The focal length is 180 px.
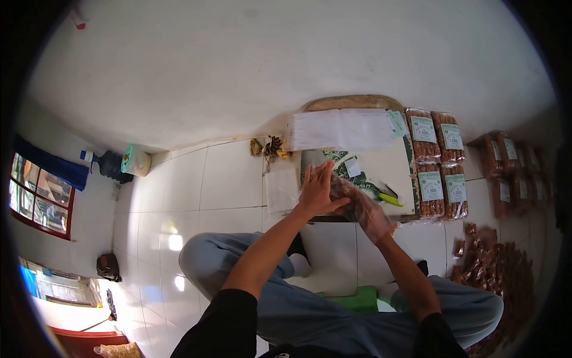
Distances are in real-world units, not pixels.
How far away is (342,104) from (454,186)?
51.1 centimetres

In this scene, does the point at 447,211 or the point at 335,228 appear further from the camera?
the point at 335,228

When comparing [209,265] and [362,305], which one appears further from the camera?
[362,305]

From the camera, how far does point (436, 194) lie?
470 millimetres

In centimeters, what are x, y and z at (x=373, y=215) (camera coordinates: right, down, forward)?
(21.4, 7.5, 42.3)

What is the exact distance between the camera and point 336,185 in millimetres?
534

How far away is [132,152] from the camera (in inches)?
44.68

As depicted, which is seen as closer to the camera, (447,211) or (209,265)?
(209,265)

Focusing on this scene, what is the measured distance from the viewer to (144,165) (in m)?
1.202

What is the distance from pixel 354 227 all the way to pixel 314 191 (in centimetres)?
27.2

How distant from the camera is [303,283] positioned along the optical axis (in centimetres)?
68.0

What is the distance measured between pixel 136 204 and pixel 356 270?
1700mm

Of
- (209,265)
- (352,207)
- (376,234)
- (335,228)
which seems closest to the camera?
(209,265)

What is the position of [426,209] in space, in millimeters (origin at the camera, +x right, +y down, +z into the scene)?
(456, 76, 475)

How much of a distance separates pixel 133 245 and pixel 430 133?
6.574ft

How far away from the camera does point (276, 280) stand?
1.301 feet

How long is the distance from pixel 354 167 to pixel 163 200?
120.6cm

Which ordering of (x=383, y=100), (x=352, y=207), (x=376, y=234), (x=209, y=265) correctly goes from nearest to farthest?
(x=209, y=265)
(x=376, y=234)
(x=352, y=207)
(x=383, y=100)

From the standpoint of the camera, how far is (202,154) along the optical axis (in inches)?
41.44

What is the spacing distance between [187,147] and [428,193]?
1.363 meters

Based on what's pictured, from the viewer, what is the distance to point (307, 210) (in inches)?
19.32

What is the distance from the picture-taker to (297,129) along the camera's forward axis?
0.649 m

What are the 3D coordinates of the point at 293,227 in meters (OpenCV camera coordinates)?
(0.011, 0.100, 0.435)
